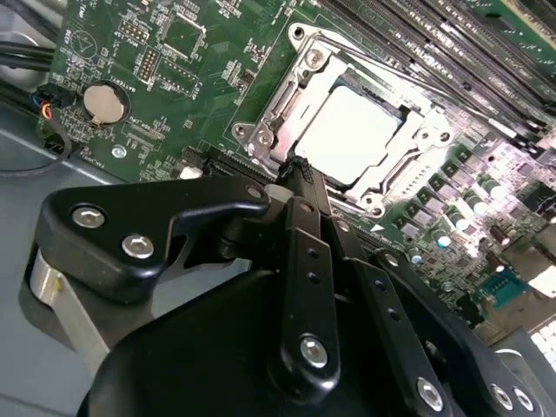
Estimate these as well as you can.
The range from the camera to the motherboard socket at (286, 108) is 7 inches.
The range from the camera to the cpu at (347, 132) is 7 inches.
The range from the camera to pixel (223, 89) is 7 inches.
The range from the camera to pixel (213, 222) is 4 inches.
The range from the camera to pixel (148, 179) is 8 inches.
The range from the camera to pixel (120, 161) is 8 inches.
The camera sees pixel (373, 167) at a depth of 7 inches.
